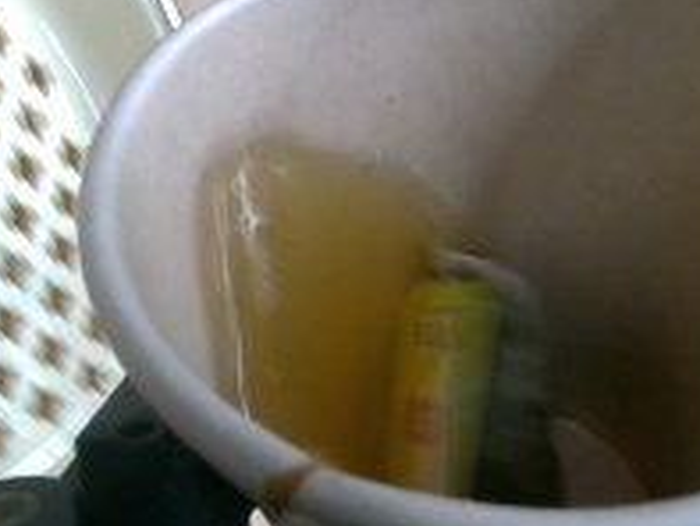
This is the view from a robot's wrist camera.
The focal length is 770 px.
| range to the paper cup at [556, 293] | 0.130 meters |
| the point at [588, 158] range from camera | 0.106 meters |
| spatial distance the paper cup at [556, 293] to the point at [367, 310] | 0.035 meters |
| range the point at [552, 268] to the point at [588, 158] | 0.025 meters |
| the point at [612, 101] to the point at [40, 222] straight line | 0.119 meters |
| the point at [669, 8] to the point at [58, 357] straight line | 0.130 meters |
